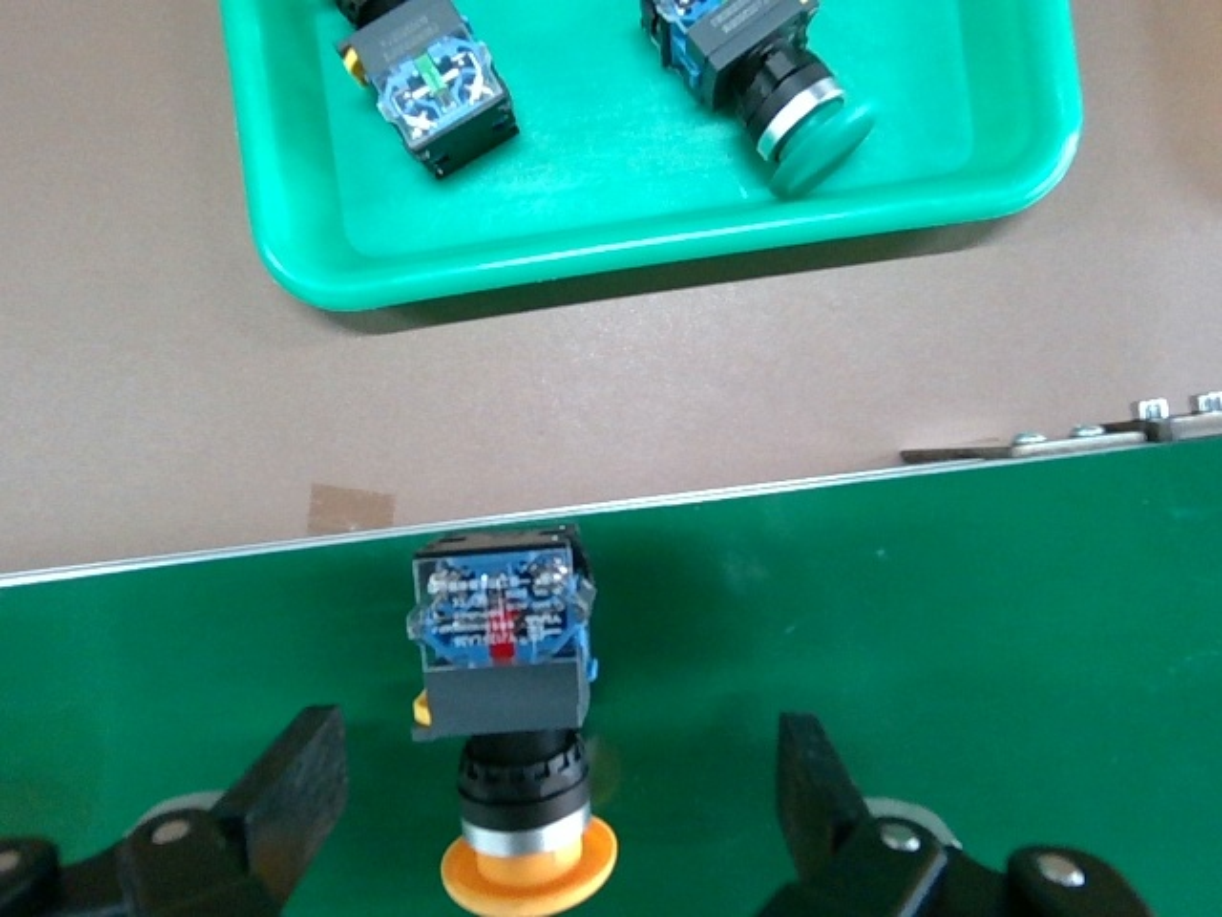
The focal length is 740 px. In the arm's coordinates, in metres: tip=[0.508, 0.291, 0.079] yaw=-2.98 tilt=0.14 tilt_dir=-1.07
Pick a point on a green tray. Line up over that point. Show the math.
Green tray: at (621, 176)
Where the gripper would land: (567, 730)
Error right in the picture ≈ 0.012 m
Error up in the picture ≈ 0.156 m
Picture right, in the arm's axes = (cos(yaw), sin(yaw)) = (cos(-2.98), sin(-2.98)) = (-0.987, -0.161)
Picture up, in the arm's axes = (-sin(yaw), cos(yaw)) = (0.161, -0.987)
Move = error right · picture right + error up · picture up = 0.012 · (-0.987, -0.161) + 0.156 · (0.161, -0.987) = (0.013, -0.156) m
New position = tip + move = (0.508, 0.291) + (0.013, -0.156) = (0.521, 0.135) m
Length of the move = √(0.013² + (-0.156)²) = 0.157 m
Lined up before moving (within 0.02 m)? 0.157 ≥ 0.02, so no
